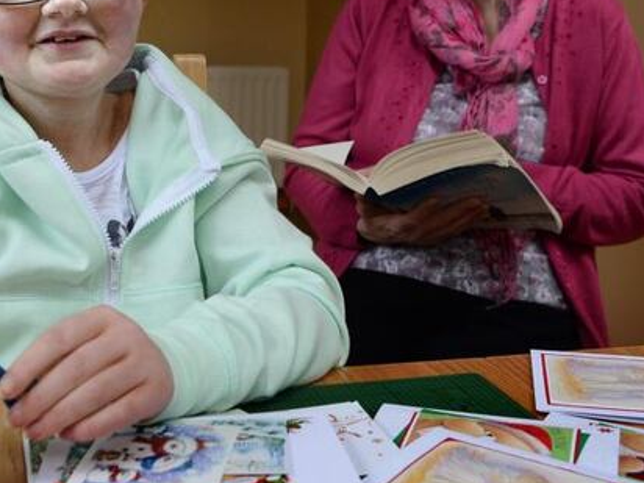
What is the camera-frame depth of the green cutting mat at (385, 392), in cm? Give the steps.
Edge pixels: (240, 407), (523, 407)
True span across the line of sight ≈ 23.8 cm
Span in the image = 523 - 240 = 283 px
Focal length ≈ 1080 px
Distance from the camera = focal length * true span / span in the image = 1080 * 23.8 / 283 = 90.8 cm
